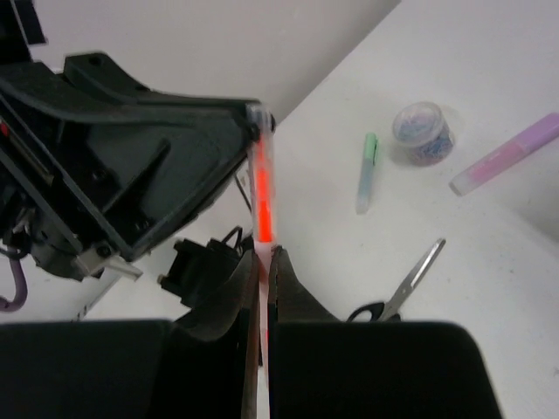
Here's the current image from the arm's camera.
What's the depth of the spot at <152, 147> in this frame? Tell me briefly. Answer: Close to 13.9 cm.
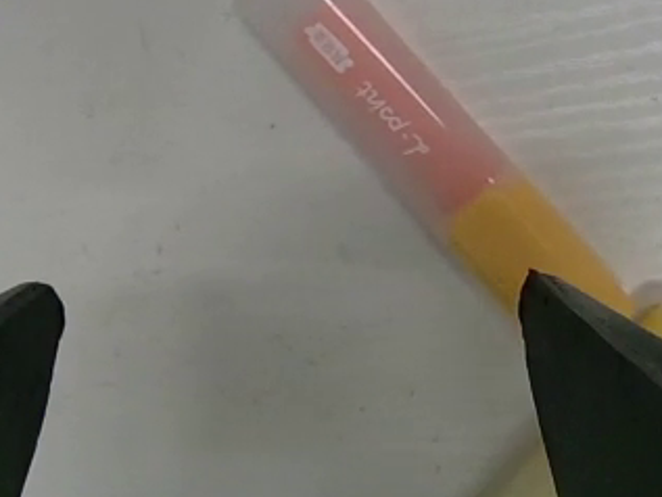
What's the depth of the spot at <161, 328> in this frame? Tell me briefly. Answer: Close to 22.4 cm.
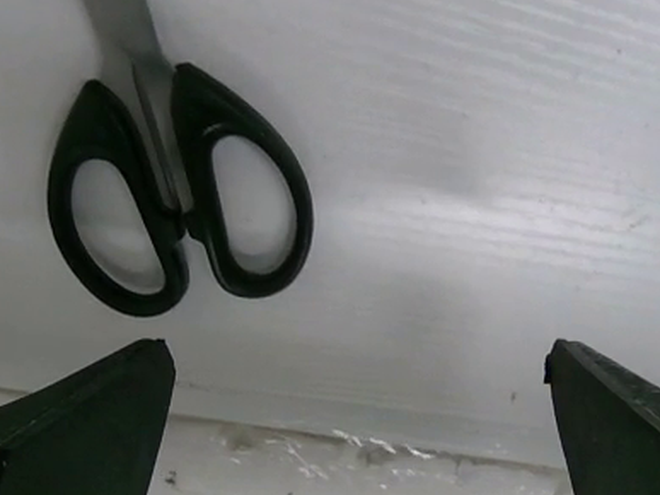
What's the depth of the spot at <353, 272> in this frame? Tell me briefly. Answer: Close to 18.8 cm.
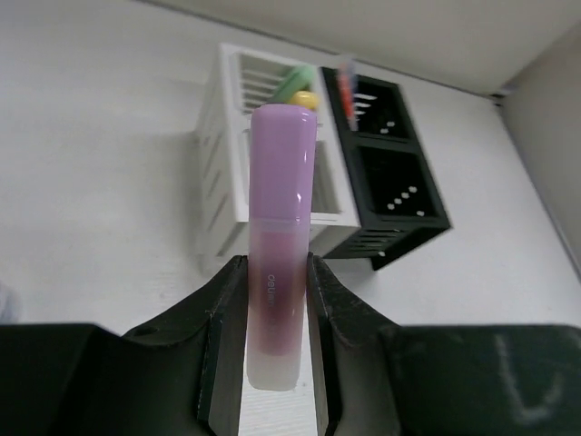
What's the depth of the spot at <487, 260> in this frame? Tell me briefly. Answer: Close to 53.9 cm.
